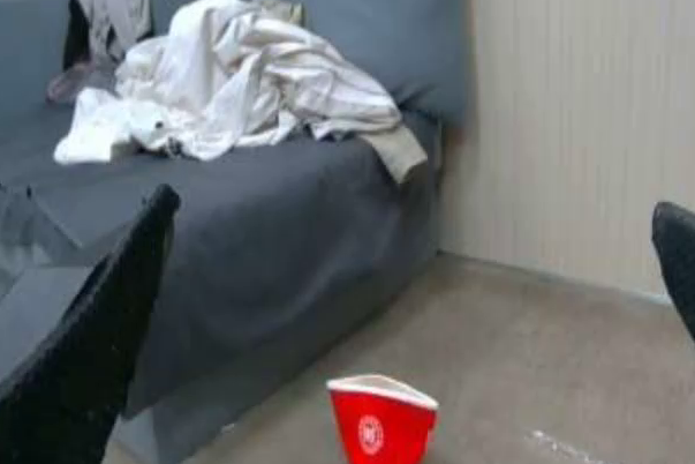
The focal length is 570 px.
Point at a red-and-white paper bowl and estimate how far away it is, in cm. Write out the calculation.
Location: (383, 432)
Opposite edges: (341, 444), (437, 419)
Size in pixels = √((437 - 341)² + (444 - 419)²) = 99 px
Actual size ≈ 13.0 cm
Distance from the camera = focal length · actual size / size in pixels = 570 · 13.0 / 99 = 74.8 cm
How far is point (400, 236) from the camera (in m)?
1.076
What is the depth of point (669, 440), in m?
0.757
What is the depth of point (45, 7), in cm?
167.5
